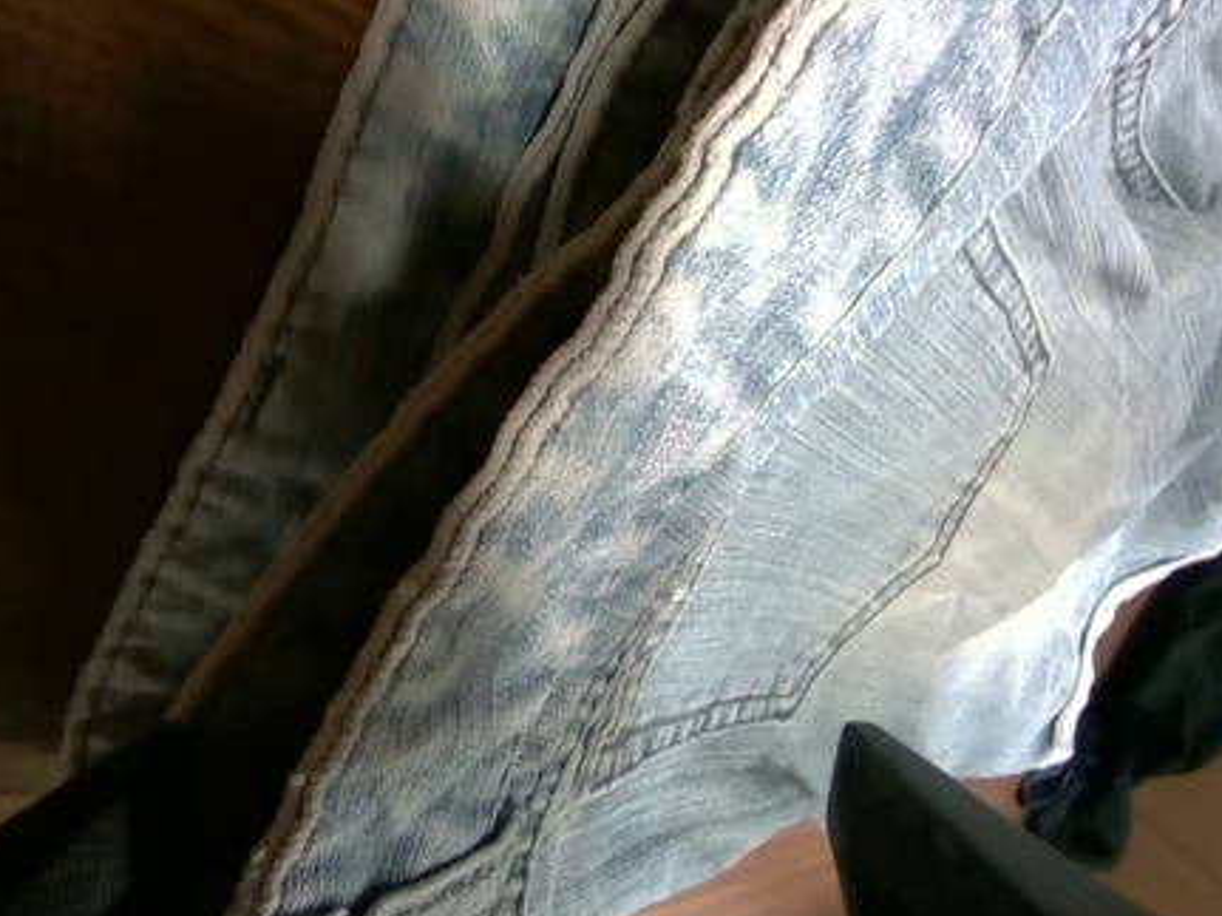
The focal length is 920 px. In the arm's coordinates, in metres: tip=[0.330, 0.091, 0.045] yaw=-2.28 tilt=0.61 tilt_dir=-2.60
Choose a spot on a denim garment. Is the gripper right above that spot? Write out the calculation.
Denim garment: pixel (871, 440)
Where the gripper would land: (289, 458)
Offset right in the image ≈ 0.122 m
Offset up in the image ≈ -0.035 m
Image right, in the arm's axes = (cos(yaw), sin(yaw)) = (cos(-2.28), sin(-2.28)) = (-0.651, -0.759)
Image up, in the arm's axes = (-sin(yaw), cos(yaw)) = (0.759, -0.651)
Move = offset right × image right + offset up × image up = 0.122 × (-0.651, -0.759) + (-0.035) × (0.759, -0.651) = (-0.106, -0.070) m
New position = tip + move = (0.330, 0.091) + (-0.106, -0.070) = (0.224, 0.021) m
Distance to move = √((-0.106)² + (-0.070)²) = 0.127 m
Lined up (within 0.02 m)? 0.127 ≥ 0.02, so no
